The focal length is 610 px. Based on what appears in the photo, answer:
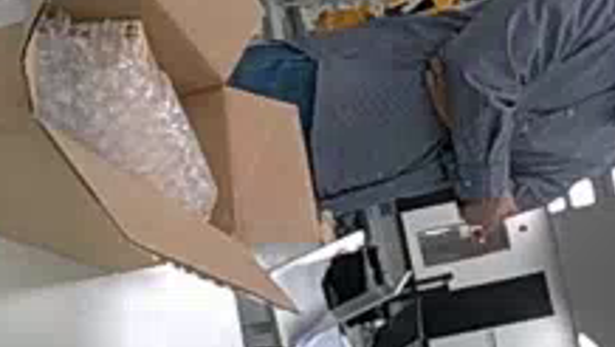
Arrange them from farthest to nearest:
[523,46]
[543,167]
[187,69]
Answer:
[543,167] > [523,46] > [187,69]

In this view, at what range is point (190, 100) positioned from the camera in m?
0.515

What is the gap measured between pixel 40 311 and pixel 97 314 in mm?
58

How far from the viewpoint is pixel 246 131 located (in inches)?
19.80

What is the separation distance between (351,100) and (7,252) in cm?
58.1

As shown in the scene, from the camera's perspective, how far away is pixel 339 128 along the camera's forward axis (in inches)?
36.39

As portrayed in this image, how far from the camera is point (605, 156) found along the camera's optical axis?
3.442 feet

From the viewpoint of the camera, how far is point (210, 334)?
2.079 feet

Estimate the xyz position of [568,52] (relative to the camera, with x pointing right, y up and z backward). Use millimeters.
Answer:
(382, 179, -853)

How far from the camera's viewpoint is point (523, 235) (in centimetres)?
964.5

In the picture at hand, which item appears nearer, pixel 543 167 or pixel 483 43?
pixel 483 43

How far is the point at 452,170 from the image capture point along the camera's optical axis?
0.960 meters

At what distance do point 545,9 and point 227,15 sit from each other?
48.8 cm

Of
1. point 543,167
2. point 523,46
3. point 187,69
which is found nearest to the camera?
point 187,69

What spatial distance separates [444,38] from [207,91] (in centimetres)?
48.9

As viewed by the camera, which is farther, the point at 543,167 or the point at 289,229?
the point at 543,167

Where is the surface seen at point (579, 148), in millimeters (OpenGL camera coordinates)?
(472, 45, -1004)

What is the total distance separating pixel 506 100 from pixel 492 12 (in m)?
0.120

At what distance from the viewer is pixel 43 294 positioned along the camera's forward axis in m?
0.425

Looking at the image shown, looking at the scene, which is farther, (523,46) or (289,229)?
(523,46)

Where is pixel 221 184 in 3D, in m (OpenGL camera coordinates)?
(-0.063, -0.009, -0.485)

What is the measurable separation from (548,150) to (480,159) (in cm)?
20.0

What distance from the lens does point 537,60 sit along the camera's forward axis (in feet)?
2.672
